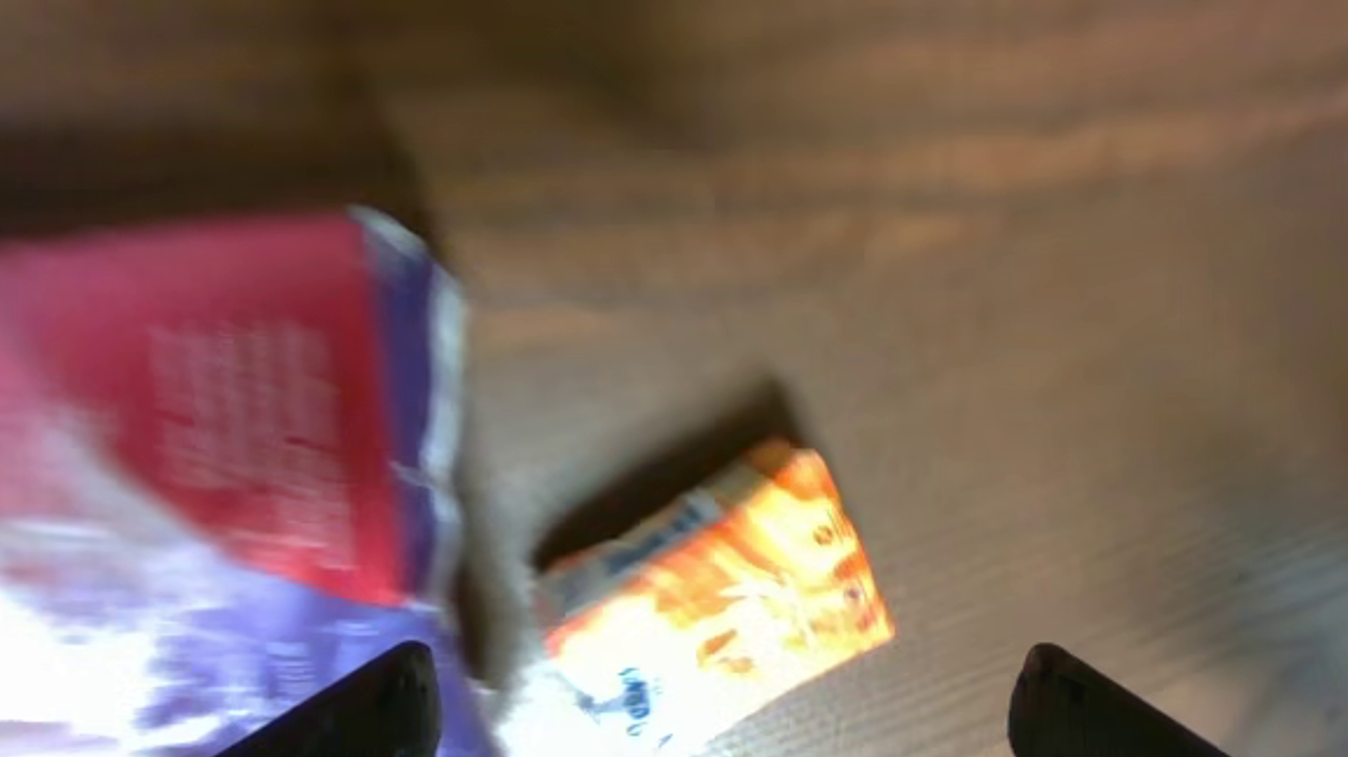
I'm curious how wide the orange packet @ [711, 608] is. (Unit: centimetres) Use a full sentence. The real width of the orange packet @ [711, 608] is roughly 4.9 centimetres.
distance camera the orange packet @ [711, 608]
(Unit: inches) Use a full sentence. The orange packet @ [711, 608] is at a depth of 6.5 inches.
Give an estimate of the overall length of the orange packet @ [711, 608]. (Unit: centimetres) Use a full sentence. In real life, the orange packet @ [711, 608] is about 7.0 centimetres long.
